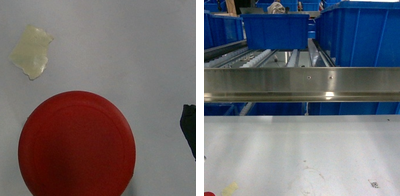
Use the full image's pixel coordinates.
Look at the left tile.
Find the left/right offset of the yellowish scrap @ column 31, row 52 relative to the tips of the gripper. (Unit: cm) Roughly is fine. left 3 centimetres
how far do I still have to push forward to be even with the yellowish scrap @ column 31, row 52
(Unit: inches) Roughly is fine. 2 inches
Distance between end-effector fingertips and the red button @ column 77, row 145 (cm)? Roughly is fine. 3 centimetres
